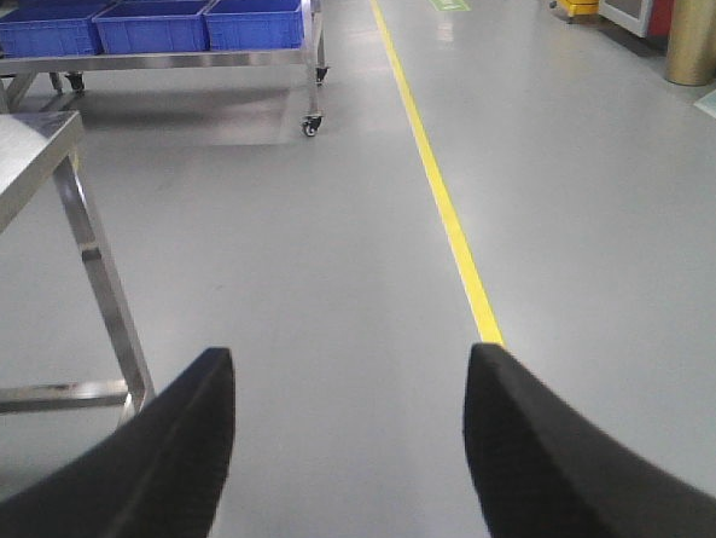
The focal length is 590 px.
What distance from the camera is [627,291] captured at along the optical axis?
5.710 ft

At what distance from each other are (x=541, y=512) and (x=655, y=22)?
3.977 meters

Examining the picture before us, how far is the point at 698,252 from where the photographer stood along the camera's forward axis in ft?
6.212

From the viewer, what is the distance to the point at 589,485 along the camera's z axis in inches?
2.91

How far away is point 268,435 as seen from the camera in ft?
4.453

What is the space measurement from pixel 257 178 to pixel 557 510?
2.392 m

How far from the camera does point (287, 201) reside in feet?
7.336

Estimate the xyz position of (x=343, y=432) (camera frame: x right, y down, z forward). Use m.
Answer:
(-0.032, 0.364, 1.360)

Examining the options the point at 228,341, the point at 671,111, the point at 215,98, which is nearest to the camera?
the point at 228,341

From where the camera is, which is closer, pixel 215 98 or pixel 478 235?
pixel 478 235

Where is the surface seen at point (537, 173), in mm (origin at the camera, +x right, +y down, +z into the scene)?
(716, -381, 2367)

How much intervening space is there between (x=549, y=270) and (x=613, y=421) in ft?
1.901

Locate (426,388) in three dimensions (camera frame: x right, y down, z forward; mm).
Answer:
(166, 287, 1456)

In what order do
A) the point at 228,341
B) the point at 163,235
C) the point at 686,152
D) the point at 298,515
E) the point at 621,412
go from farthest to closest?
1. the point at 686,152
2. the point at 163,235
3. the point at 228,341
4. the point at 621,412
5. the point at 298,515

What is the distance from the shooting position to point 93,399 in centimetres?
121.7

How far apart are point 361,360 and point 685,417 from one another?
0.749 meters

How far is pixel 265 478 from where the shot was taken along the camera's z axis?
127.1 cm

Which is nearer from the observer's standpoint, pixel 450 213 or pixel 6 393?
pixel 6 393

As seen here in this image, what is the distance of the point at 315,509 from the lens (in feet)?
3.969

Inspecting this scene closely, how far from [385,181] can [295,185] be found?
35.8 cm

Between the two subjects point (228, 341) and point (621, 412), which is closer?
point (621, 412)

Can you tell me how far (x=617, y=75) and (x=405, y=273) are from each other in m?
2.215

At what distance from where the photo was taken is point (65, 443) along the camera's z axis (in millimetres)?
1357
